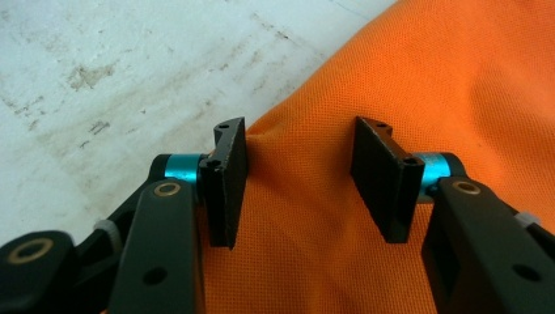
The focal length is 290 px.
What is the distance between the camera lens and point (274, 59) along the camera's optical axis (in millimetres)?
145

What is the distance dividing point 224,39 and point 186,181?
100mm

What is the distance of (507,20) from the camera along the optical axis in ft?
0.435

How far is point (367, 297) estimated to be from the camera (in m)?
0.093

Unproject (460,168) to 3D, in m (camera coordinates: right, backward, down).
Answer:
(0.051, -0.079, 0.003)

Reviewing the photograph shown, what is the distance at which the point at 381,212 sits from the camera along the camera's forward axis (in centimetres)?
8.5

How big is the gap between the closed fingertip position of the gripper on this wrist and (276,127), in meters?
0.022

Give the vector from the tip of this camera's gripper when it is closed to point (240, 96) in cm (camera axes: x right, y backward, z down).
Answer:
(-2.7, -2.5, -3.6)

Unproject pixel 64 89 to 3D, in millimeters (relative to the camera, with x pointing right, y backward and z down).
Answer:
(-104, -138, -33)

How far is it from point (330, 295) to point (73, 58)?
0.537 ft

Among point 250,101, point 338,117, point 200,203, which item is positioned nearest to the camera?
point 200,203

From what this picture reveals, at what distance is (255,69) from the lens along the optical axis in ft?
0.469

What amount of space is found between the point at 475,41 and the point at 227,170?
119 millimetres

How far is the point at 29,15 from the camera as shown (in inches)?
6.10

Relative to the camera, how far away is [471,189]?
0.073 metres

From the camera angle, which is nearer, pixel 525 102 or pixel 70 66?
pixel 525 102

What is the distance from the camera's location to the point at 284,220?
100 millimetres

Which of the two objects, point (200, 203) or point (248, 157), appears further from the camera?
point (248, 157)

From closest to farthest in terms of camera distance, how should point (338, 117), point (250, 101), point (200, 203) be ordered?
point (200, 203) < point (338, 117) < point (250, 101)

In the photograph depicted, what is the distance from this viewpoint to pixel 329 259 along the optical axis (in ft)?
0.314

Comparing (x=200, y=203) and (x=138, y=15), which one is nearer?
(x=200, y=203)

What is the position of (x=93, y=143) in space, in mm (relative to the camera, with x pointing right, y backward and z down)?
(-83, -128, -6)

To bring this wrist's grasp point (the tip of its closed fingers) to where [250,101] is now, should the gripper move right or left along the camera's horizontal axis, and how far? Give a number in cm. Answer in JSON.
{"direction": "left", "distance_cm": 2.1}

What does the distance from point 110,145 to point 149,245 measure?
91 mm

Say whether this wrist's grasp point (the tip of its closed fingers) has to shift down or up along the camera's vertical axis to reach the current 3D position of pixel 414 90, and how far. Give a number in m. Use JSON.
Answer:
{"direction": "up", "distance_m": 0.031}

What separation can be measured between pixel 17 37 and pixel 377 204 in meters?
0.195

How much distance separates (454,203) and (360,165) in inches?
1.40
